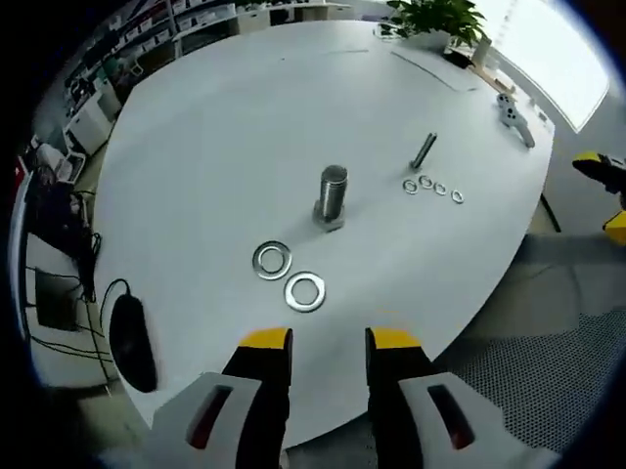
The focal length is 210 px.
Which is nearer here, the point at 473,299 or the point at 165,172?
the point at 473,299

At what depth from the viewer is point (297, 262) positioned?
0.600 ft

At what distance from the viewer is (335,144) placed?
0.23 meters

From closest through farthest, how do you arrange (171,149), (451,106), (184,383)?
(184,383) < (171,149) < (451,106)

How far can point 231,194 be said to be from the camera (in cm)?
20.4

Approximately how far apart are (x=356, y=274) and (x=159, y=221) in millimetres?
232

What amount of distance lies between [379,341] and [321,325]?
0.291 feet

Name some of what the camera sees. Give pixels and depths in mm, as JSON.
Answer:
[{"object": "white table", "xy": [245, 126], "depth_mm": 244}, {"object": "threaded stud", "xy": [332, 196], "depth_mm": 151}]

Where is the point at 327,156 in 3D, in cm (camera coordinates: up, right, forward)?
(9.4, 0.2, 22.7)

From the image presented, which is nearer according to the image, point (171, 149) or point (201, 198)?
point (201, 198)

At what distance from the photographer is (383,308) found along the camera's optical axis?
17.1 cm

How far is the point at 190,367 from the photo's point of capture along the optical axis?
139mm

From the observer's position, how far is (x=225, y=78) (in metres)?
0.31

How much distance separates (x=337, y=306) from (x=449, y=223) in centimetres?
15.4

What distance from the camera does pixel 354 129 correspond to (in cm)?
24.7

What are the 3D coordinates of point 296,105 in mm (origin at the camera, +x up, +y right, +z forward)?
(200, -43, 264)

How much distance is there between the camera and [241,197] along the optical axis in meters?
0.20

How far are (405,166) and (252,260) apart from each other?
0.661ft
